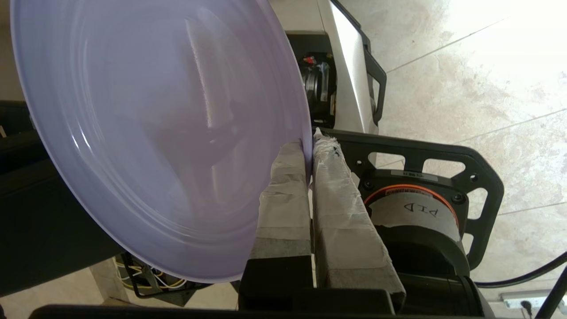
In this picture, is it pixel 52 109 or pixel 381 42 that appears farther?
pixel 381 42

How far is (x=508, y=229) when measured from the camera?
3.581 feet

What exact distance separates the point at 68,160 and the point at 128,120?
0.049m

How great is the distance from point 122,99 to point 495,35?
1037 millimetres

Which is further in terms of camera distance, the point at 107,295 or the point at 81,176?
the point at 107,295

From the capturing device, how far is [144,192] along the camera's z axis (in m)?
0.212

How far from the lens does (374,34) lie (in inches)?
37.59

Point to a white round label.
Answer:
(414, 212)

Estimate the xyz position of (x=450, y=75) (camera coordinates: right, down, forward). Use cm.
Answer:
(53.9, -28.2, 93.1)

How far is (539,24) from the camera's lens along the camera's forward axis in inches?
31.54

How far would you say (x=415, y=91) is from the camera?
0.991 metres

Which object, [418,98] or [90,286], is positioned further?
[90,286]

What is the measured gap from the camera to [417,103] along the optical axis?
100.5 centimetres

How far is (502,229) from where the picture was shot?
3.602ft

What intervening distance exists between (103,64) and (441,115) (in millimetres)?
1052

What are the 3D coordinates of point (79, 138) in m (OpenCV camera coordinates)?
(-0.146, -0.016, 0.199)

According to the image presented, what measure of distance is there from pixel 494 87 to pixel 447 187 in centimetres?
86.8

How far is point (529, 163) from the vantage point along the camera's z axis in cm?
96.4
